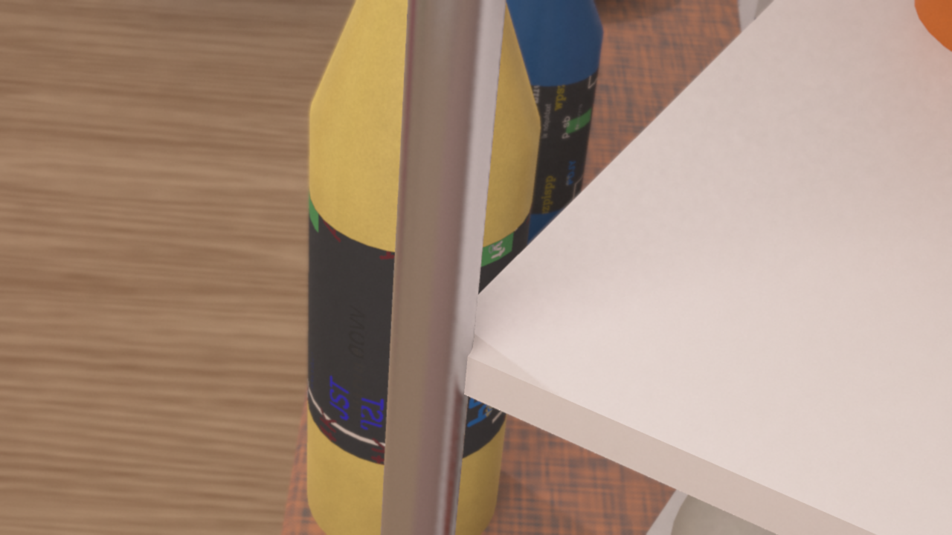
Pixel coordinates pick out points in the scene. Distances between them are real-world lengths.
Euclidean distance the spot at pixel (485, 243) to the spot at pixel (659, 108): 31.4 cm
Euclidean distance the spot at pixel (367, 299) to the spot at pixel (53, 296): 127.8 cm
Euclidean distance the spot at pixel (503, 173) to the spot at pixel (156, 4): 188.8 cm
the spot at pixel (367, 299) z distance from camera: 37.5 cm
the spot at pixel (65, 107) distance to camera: 189.5 cm
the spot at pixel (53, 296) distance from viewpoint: 157.8 cm
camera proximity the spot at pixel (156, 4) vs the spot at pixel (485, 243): the spot at pixel (485, 243)
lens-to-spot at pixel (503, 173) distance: 35.8 cm
